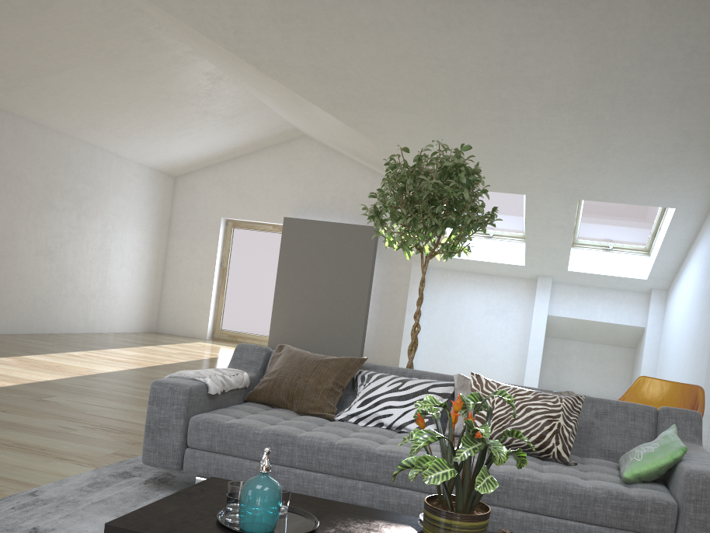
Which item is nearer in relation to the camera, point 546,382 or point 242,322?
point 546,382

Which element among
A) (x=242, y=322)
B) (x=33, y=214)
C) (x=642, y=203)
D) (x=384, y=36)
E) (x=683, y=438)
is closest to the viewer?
(x=683, y=438)

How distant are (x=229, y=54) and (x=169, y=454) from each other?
505 cm

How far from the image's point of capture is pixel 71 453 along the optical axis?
3.77 m

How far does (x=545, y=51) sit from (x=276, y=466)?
4.44 metres

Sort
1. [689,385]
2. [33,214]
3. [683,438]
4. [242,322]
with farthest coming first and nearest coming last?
[242,322] → [33,214] → [689,385] → [683,438]

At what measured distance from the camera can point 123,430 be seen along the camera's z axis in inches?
175

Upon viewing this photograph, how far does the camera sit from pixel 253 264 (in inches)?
485

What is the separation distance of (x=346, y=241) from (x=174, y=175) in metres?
3.45

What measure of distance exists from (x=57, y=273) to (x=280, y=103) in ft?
13.0

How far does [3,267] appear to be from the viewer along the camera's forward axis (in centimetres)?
911

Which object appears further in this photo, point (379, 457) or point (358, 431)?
point (358, 431)

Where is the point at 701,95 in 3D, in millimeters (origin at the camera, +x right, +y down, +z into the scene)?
(2995, -1480, 5906)

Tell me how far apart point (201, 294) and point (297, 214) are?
2237 mm

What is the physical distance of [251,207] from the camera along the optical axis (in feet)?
40.0

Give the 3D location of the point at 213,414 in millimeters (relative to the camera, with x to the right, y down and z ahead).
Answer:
(-650, 680, 3172)

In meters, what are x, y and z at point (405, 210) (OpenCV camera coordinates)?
(0.29, -0.31, 3.92)

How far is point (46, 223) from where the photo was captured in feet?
32.0

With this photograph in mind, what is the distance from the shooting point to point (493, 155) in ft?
24.4

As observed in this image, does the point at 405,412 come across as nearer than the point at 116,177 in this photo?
Yes

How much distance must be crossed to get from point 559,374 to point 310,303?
13.7 ft

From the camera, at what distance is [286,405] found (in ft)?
11.6

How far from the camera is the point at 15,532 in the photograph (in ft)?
8.39
